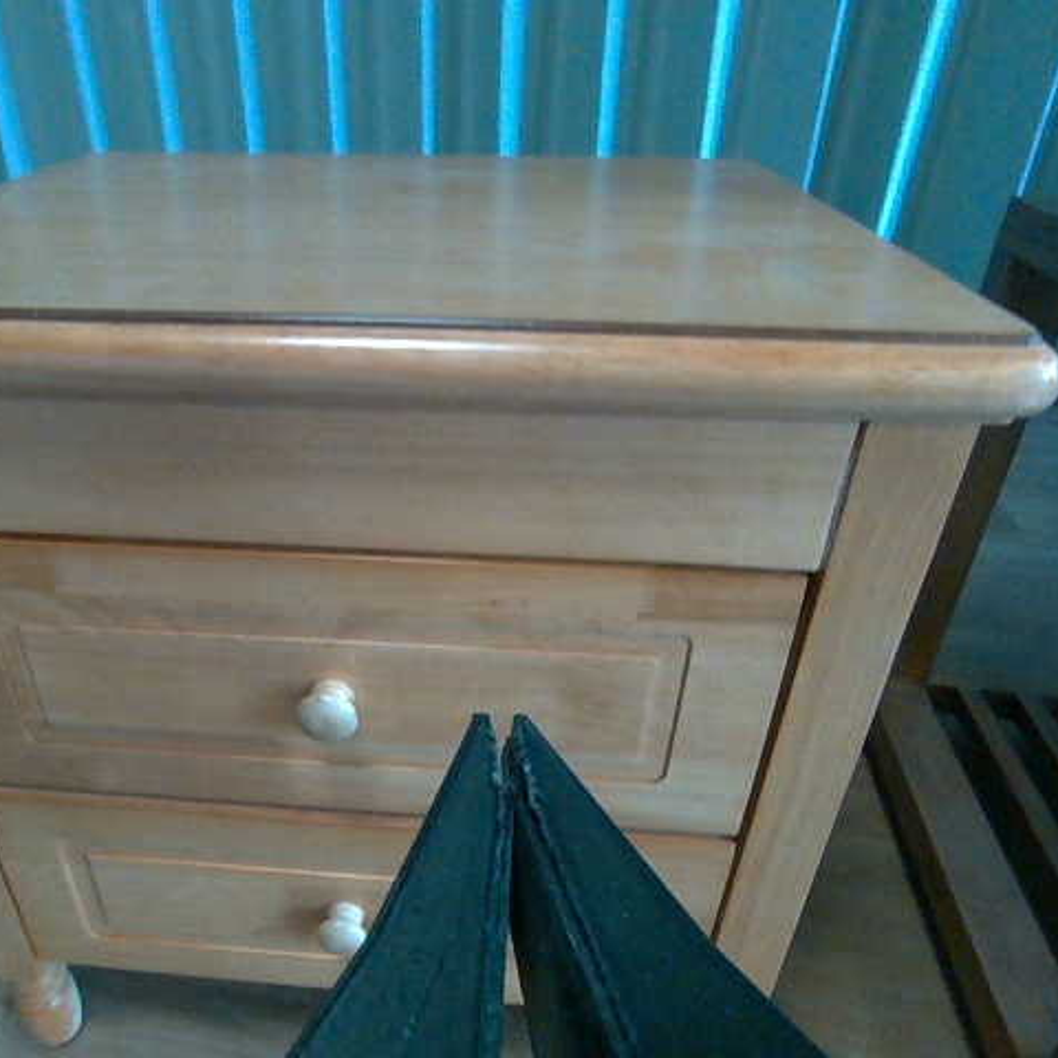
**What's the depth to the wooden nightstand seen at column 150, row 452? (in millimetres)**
312 millimetres

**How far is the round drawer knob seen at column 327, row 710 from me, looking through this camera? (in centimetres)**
35.2 centimetres

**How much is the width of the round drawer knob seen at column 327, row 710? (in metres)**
0.023 metres

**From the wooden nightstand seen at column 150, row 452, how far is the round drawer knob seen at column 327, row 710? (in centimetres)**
12.3 centimetres

